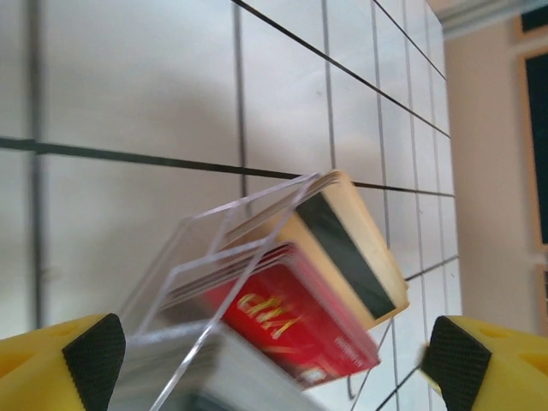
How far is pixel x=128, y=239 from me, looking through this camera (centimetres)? 13.8 centimetres.
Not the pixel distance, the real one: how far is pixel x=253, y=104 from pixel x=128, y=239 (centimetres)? 10.8 centimetres.
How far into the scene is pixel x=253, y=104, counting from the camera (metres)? 0.200 metres.
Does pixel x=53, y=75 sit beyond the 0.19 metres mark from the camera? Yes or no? No.
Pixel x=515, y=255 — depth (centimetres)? 55.6 centimetres.
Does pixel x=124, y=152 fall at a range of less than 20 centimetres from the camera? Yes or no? Yes.
